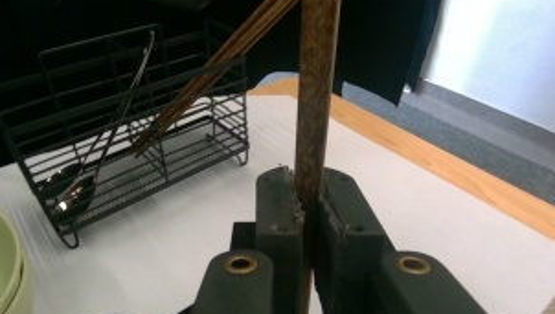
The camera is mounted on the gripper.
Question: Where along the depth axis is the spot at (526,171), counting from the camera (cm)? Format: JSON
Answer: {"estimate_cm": 151.7}

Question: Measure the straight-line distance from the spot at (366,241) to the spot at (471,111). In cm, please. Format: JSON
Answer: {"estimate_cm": 194.0}

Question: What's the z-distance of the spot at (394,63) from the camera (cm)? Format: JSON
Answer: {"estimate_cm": 143.8}

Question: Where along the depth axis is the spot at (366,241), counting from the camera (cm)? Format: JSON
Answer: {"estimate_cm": 7.5}

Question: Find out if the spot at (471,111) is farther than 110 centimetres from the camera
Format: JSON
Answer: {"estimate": true}

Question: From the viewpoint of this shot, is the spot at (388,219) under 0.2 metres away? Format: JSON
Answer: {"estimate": false}

